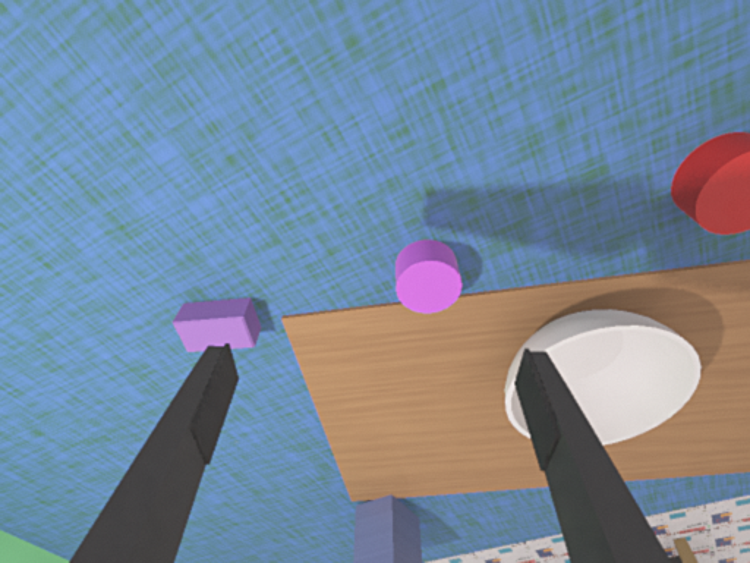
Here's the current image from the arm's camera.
How far forward along the tool axis does the surface at (444, 462) sit relative to the gripper's fingertips? (in cm) Answer: around 10.8 cm
Tell me the along-axis distance from the gripper's tips to the cylinder at pixel (427, 276). (in cm) Answer: around 9.1 cm
Does the ray from the fingers go within 2 cm of the cylinder at pixel (427, 276)? Answer: no
The bowl at pixel (614, 370) left of the gripper? Answer: no
Where does the cylinder at pixel (717, 184) sit laterally compared with the fingertips? (in cm) Answer: right: 15.2 cm
How far to go forward till I'm level with the cylinder at pixel (717, 184)? (in cm) Answer: around 9.3 cm
